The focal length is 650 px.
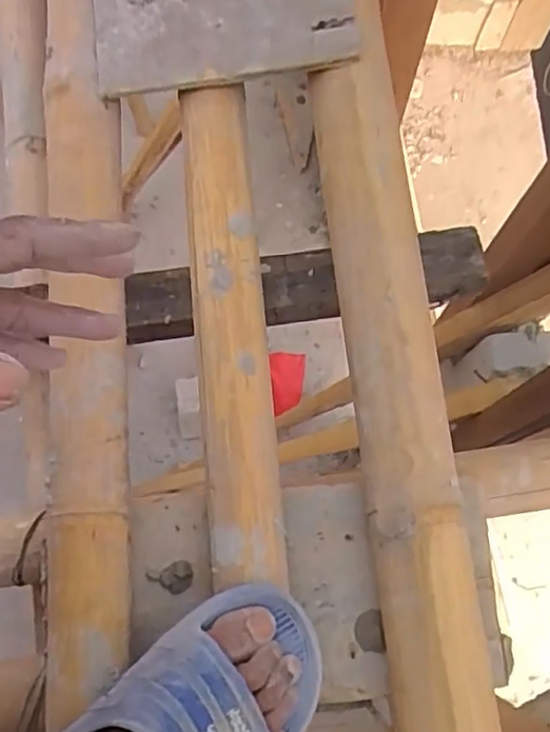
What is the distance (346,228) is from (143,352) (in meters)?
1.678

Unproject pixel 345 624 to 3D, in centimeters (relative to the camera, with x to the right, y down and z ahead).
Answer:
(5.5, 20.3, 49.0)

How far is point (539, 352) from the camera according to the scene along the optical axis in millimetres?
795

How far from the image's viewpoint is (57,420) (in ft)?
1.541

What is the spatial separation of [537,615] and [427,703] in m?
1.823

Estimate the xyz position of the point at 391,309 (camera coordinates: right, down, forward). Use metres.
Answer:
(0.086, -0.040, 0.476)

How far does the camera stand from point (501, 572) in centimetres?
201.9

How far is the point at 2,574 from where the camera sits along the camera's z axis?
536 mm

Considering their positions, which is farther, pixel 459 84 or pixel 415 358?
pixel 459 84

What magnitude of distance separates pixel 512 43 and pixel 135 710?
247.6cm

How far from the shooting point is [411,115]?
2353 millimetres

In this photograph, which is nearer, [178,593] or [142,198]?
[178,593]

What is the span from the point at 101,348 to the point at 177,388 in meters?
1.632

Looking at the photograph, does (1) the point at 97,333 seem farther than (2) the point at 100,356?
No

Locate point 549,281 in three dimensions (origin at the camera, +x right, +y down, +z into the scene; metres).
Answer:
(0.311, -0.093, 0.730)

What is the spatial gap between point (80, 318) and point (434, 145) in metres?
2.211

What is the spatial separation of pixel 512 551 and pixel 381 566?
1795mm

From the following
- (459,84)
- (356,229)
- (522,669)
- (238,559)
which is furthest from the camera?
(459,84)

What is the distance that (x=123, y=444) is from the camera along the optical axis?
1.622ft

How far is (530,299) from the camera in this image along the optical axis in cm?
76.6

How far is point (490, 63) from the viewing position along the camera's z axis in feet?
7.618

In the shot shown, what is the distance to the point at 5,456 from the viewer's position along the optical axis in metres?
2.260

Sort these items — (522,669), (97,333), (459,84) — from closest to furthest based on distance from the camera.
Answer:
(97,333) < (522,669) < (459,84)
